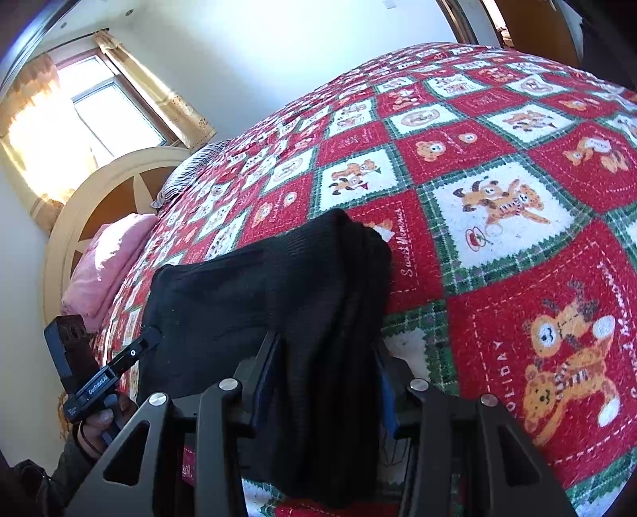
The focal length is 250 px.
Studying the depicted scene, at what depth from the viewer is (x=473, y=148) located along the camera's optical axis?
153mm

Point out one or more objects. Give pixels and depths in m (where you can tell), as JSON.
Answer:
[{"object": "pink pillow", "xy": [108, 262]}, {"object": "wooden headboard", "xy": [100, 199]}, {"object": "pants", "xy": [279, 286], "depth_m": 0.117}]

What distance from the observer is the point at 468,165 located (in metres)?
0.14

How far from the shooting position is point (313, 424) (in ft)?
0.28

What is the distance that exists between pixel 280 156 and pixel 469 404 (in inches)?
18.30

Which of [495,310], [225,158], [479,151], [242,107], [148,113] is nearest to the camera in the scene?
[495,310]

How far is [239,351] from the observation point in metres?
0.13

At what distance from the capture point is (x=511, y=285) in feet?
0.28

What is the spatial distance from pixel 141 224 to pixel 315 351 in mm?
1108

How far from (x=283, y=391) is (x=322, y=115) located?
0.52 meters

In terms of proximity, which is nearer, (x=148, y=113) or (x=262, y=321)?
(x=262, y=321)

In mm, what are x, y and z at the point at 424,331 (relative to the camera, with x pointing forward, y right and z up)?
(102, 47, -26)

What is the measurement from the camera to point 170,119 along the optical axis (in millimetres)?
1401

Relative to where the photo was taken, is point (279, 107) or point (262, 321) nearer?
point (262, 321)

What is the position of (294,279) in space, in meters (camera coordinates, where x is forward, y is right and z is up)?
(0.114, -0.012, -0.003)

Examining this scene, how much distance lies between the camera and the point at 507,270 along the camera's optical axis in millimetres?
89

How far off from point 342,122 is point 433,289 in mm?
356

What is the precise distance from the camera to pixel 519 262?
0.09 metres
